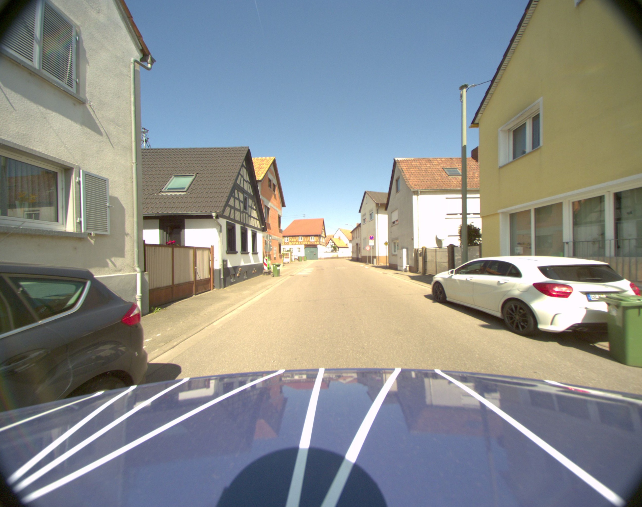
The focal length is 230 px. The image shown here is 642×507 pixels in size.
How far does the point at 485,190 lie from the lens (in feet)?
27.7

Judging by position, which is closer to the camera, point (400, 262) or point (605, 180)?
point (605, 180)

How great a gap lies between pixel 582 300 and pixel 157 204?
13326 millimetres

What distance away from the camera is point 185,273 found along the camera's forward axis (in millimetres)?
8029

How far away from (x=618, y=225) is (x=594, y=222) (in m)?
0.59

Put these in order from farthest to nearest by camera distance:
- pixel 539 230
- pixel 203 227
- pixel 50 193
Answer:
pixel 203 227 → pixel 539 230 → pixel 50 193

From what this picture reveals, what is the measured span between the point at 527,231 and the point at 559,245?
3.60 ft

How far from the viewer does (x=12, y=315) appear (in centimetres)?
145

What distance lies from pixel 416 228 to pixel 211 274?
1331cm

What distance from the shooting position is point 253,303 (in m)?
7.99

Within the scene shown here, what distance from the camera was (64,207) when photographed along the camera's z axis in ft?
13.5

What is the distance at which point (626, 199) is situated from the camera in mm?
4807

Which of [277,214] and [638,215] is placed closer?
[638,215]

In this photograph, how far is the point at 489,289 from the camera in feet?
15.7

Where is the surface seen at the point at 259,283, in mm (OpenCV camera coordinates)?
(-3595, 1576, 12948)

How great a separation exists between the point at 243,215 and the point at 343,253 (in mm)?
54264

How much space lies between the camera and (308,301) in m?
7.88

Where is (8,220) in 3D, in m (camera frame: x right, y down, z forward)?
(-5.07, -0.58, 3.64)

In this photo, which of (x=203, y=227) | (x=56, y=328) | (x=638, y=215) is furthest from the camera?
(x=203, y=227)

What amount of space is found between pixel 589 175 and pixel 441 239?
35.3 feet

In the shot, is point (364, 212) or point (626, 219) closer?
point (626, 219)

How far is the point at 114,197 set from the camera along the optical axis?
5008 millimetres

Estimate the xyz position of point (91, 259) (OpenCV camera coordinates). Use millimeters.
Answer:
(-4624, 64, 4508)
